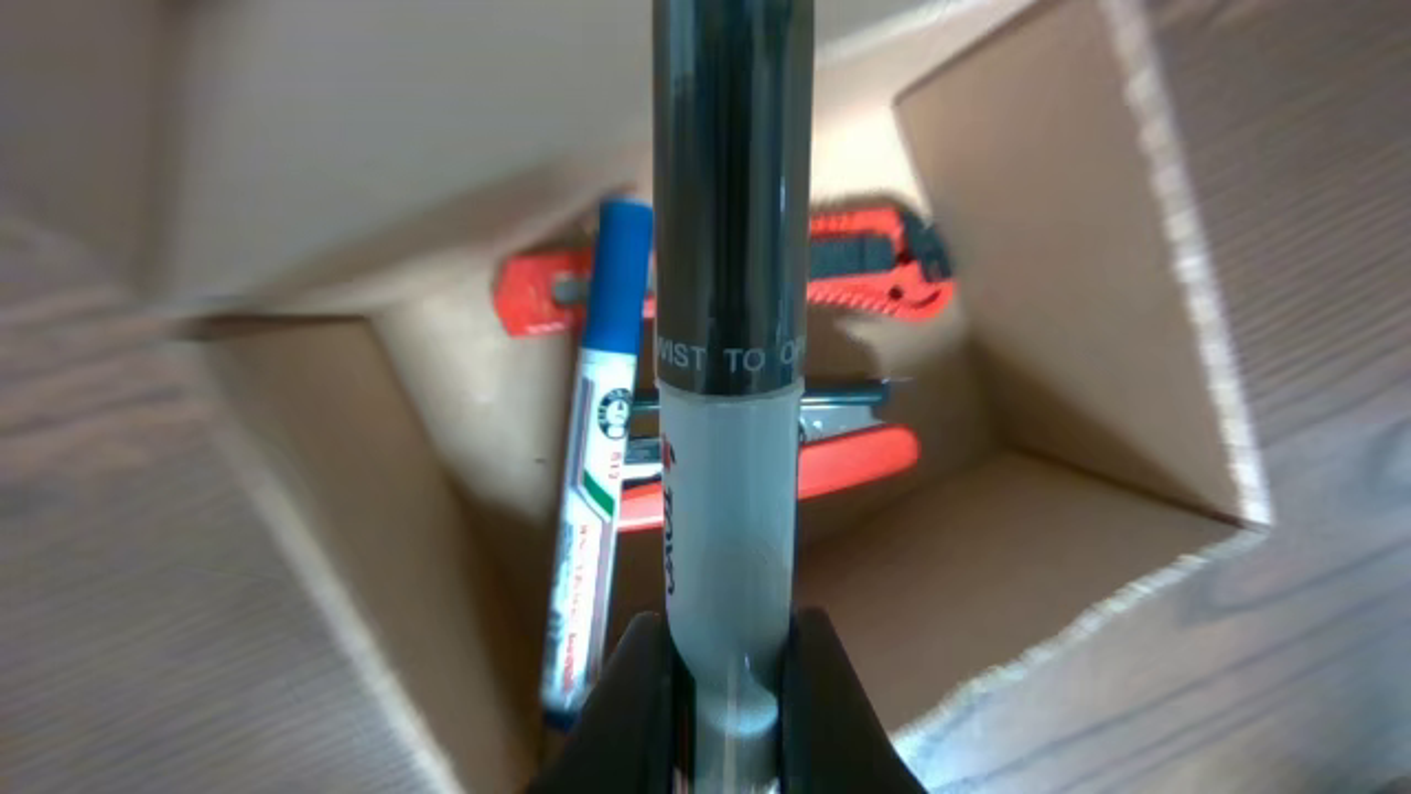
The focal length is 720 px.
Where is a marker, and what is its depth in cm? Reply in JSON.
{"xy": [605, 382], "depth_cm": 18.1}
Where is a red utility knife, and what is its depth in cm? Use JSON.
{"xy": [878, 263], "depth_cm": 23.4}
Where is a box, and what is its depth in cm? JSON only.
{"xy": [1081, 488], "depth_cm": 21.4}
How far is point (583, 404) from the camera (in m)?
0.182
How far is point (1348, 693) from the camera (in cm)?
31.4
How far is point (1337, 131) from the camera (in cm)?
27.3
